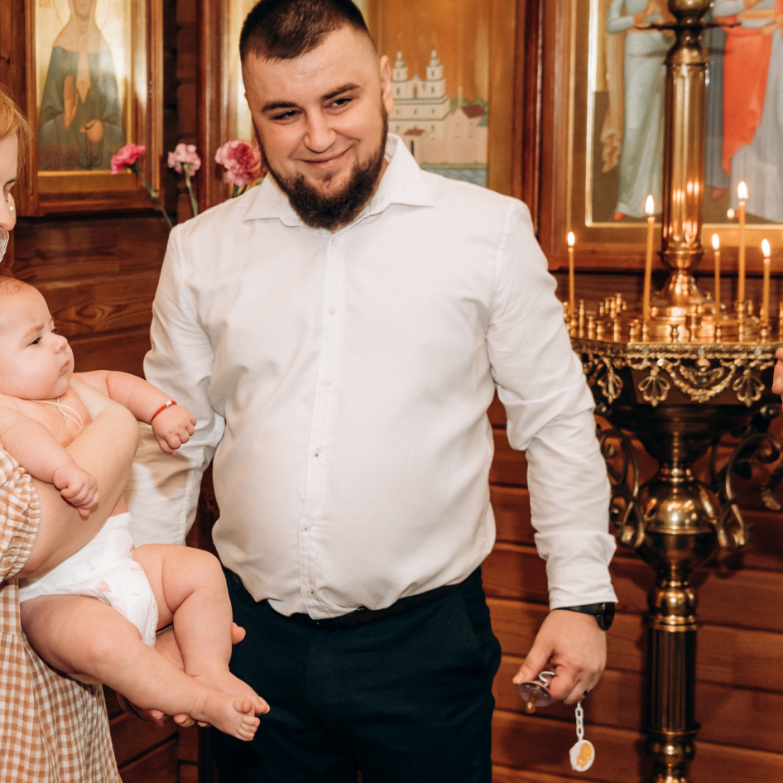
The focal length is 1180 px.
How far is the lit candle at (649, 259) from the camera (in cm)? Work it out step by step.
Endpoints: (650, 193), (647, 323)
Real size ≈ 29.4 cm
Apparent size = √((650 − 647)² + (323 − 193)²) = 130 px
Depth = focal length × real size ÷ apparent size = 1180 × 29.4 ÷ 130 = 266.9 cm
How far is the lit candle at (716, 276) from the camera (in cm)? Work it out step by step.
Endpoints: (715, 233), (718, 318)
Real size ≈ 18.8 cm
Apparent size = √((718 − 715)² + (318 − 233)²) = 85 px
Depth = focal length × real size ÷ apparent size = 1180 × 18.8 ÷ 85 = 261.0 cm
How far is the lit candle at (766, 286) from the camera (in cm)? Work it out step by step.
Endpoints: (765, 239), (765, 332)
Real size ≈ 18.7 cm
Apparent size = 332 − 239 = 93 px
Depth = focal length × real size ÷ apparent size = 1180 × 18.7 ÷ 93 = 237.3 cm
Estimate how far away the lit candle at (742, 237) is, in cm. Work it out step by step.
Endpoints: (742, 180), (742, 304)
Real size ≈ 27.1 cm
Apparent size = 304 − 180 = 124 px
Depth = focal length × real size ÷ apparent size = 1180 × 27.1 ÷ 124 = 257.9 cm
